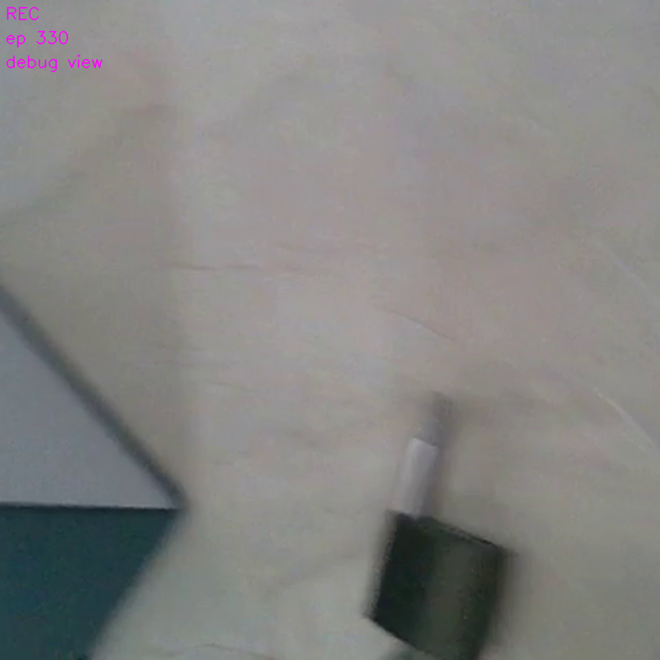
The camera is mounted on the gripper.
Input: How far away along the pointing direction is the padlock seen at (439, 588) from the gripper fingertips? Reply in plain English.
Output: The forward distance from the fingertips along the tool axis to the padlock seen at (439, 588) is 0.070 m.
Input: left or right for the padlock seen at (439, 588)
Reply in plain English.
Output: Measured against the claw, the padlock seen at (439, 588) lies right.
